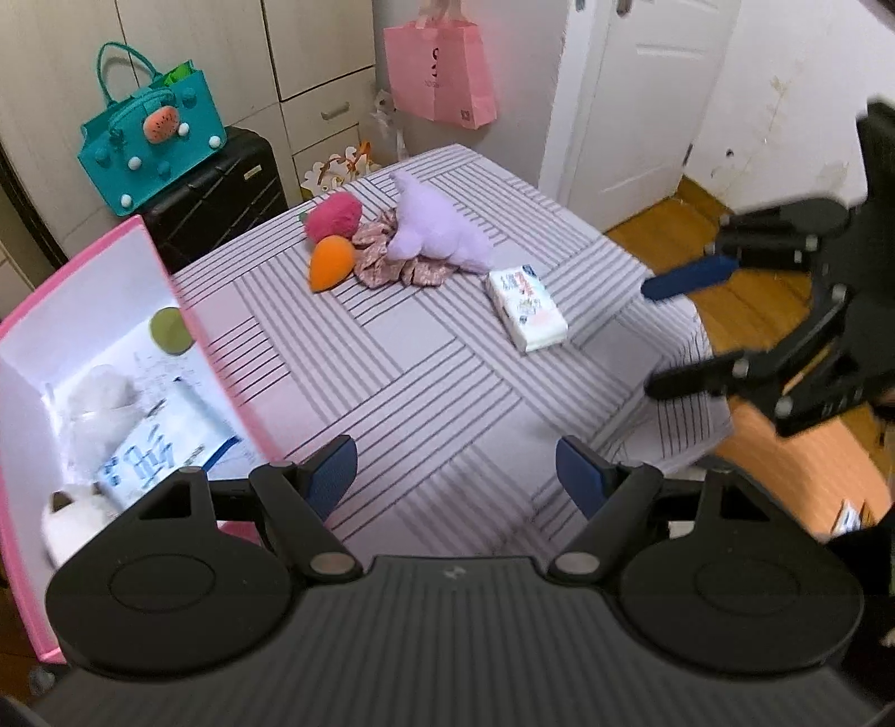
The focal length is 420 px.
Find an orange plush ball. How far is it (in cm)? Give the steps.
Pixel: (333, 270)
Endpoints: (330, 289), (333, 235)
Apparent size = √((333 − 330)² + (289 − 235)²) = 54 px
True size ≈ 4.8 cm
Distance = focal length × true size ÷ apparent size = 420 × 4.8 ÷ 54 = 37.3 cm
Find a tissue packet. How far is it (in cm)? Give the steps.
Pixel: (526, 309)
Endpoints: (501, 321), (549, 294)
Apparent size = √((549 − 501)² + (321 − 294)²) = 55 px
True size ≈ 4.8 cm
Distance = focal length × true size ÷ apparent size = 420 × 4.8 ÷ 55 = 36.7 cm
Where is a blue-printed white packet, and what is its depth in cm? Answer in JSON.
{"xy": [163, 448], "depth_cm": 25.5}
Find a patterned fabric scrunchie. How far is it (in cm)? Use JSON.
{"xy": [390, 268], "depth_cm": 35.2}
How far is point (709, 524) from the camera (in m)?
0.065
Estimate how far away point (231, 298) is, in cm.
36.3
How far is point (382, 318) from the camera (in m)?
0.356
